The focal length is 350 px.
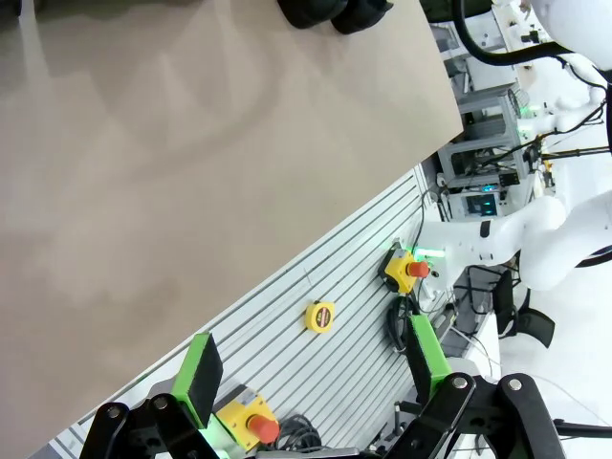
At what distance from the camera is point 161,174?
33.2 centimetres

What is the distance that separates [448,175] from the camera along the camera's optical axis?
2544 mm

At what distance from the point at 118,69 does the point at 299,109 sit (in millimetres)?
252

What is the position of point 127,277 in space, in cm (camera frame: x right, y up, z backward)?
(-17.6, -4.1, -30.5)

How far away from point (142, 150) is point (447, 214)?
2.758 metres

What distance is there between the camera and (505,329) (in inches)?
94.47

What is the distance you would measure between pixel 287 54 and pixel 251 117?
12.6 centimetres

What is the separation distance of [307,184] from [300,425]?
461 millimetres

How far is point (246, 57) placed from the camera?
1.324 feet

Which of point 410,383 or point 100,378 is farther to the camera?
point 410,383

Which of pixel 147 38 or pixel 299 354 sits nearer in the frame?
pixel 147 38

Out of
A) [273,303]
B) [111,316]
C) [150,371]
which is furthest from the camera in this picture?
[273,303]

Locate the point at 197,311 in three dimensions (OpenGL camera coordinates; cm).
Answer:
(-12.0, -8.2, -35.6)

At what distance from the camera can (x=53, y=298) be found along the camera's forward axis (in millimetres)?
252

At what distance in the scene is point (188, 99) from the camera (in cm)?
35.1

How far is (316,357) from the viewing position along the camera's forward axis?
0.665 meters

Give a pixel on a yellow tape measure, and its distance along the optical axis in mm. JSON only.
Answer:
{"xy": [320, 316], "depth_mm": 648}

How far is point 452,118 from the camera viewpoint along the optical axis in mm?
838
